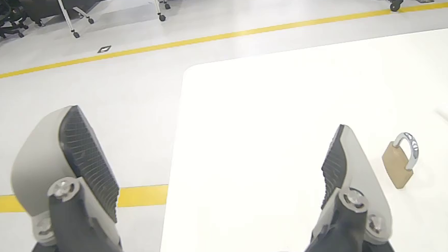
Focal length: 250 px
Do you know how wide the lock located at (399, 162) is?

3.7 cm.

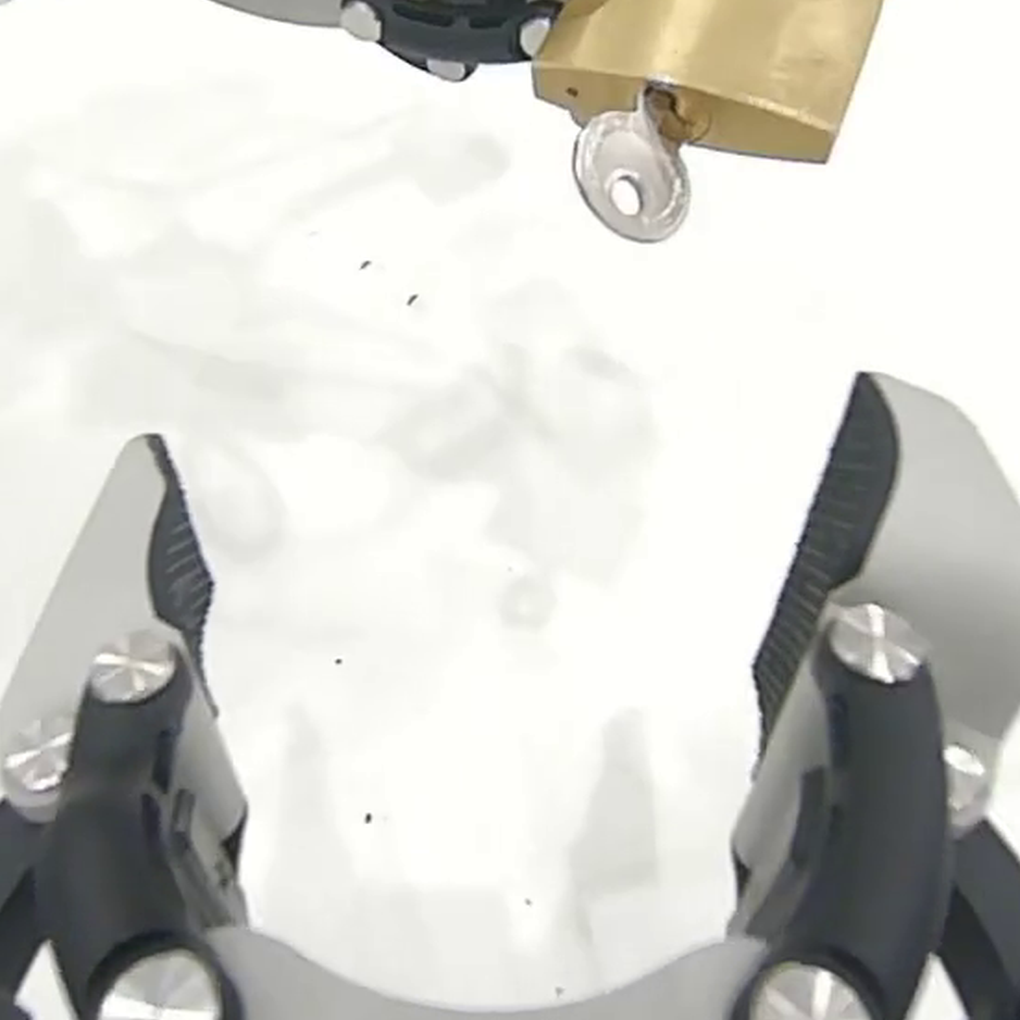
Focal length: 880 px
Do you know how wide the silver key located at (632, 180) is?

1.6 cm.

